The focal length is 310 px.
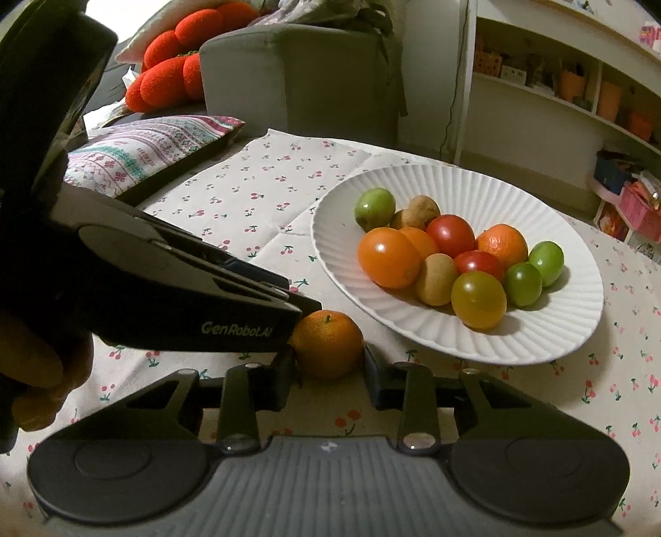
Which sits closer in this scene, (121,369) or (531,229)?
(121,369)

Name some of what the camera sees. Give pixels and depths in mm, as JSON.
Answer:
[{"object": "patterned cushion", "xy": [141, 151], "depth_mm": 322}, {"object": "white ribbed plate", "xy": [550, 326], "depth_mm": 138}, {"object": "mandarin", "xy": [327, 344], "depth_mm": 129}, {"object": "grey sofa", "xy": [298, 70], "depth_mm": 395}]

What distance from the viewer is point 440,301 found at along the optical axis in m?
0.158

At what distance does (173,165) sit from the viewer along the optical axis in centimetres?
35.3

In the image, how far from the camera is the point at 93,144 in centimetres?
36.9

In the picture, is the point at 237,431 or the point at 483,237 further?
the point at 483,237

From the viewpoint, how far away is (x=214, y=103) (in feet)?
1.490

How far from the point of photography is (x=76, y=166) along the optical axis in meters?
0.274

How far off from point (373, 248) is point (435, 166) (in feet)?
0.510

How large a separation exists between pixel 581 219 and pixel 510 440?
4.490ft

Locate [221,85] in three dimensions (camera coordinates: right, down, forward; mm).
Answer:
(-181, -333, 423)

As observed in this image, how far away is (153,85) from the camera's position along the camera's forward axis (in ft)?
1.522

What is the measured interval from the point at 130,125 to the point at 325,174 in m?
0.406

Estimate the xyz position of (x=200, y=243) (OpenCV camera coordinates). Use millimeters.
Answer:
(-70, -21, 159)

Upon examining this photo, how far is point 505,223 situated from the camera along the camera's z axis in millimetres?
227

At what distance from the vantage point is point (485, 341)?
133 mm

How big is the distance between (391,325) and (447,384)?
0.047 meters

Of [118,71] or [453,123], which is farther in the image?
[118,71]
